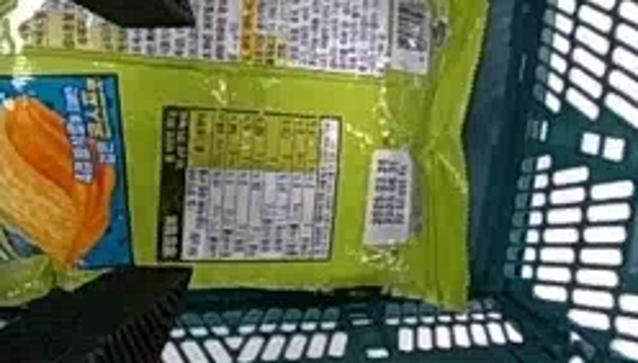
Query: How far into the scene is the point at (x=495, y=99), counting from the camera? Measure in inches. No need to be exact. Return JSON.
Result: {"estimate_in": 11}
Query: So which is further, the point at (x=492, y=222) or the point at (x=590, y=351)? Return JSON.
Result: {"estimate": "point at (x=492, y=222)"}
Query: Measure the straight-line distance from the point at (x=618, y=343) to the point at (x=495, y=99). Measure in inches. No need to be exact. Return JSON.
Result: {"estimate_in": 5}
